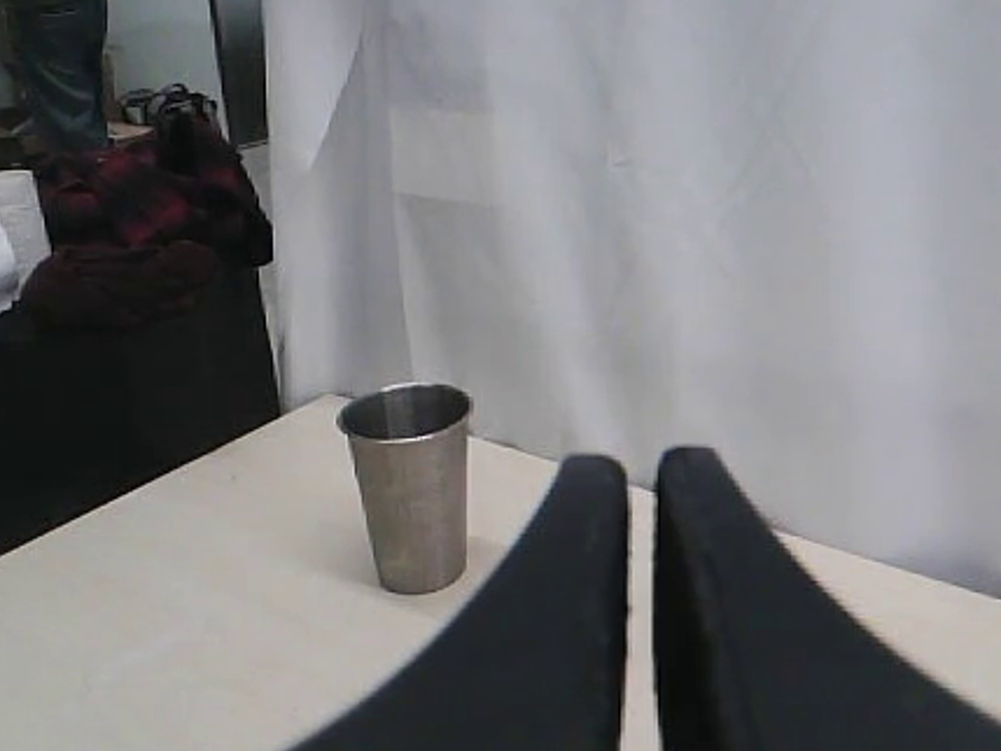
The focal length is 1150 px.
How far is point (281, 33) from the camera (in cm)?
101.7
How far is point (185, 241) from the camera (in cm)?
123.6
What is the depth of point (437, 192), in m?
0.991
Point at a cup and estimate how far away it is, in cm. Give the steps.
Location: (409, 488)
Endpoints: (403, 385), (403, 593)
Apparent size = 593 - 385 = 208 px
Actual size ~ 14.8 cm
Depth = focal length * actual size / apparent size = 1150 * 14.8 / 208 = 81.8 cm
